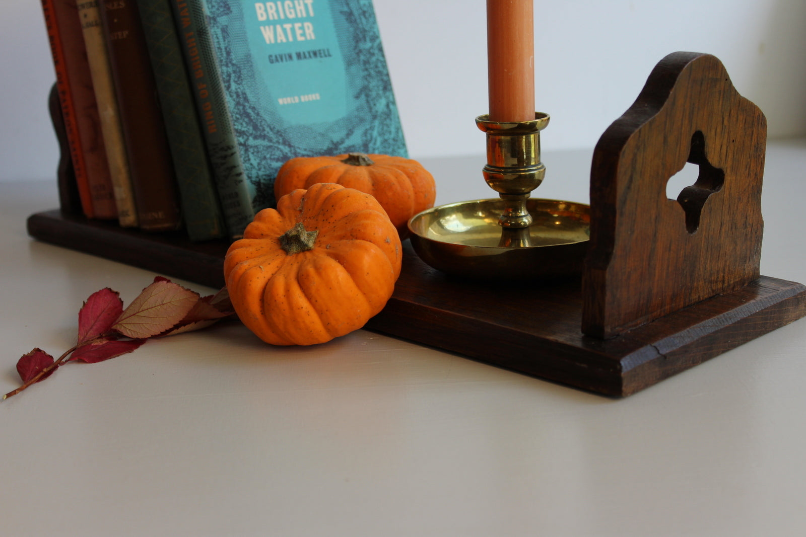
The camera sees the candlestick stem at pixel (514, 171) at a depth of sixty-eight centimetres.
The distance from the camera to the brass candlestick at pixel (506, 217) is seventy-one centimetres.
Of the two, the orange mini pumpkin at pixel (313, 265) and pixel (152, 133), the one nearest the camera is the orange mini pumpkin at pixel (313, 265).
